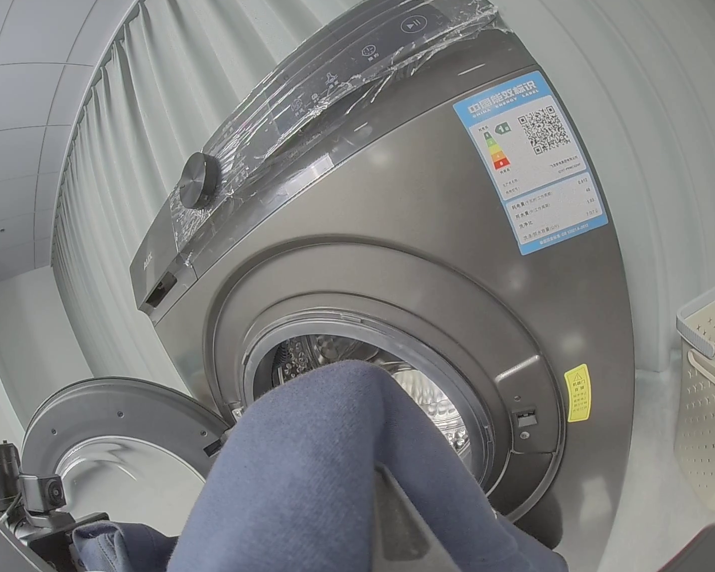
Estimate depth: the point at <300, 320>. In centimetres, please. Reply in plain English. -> The point at <300, 320> sits 25.0cm from the camera.
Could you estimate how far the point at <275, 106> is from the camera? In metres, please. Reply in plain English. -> The camera sees the point at <275, 106> at a depth of 0.195m.
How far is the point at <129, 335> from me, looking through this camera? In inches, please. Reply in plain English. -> The point at <129, 335> lies at roughly 57.9in from the camera.
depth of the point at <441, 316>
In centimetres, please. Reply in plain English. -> Looking through the camera, the point at <441, 316> is about 20.0cm away.
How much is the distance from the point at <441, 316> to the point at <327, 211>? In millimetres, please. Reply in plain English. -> As the crow flies, the point at <441, 316> to the point at <327, 211> is 122mm.
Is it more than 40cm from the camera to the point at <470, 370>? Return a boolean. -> False
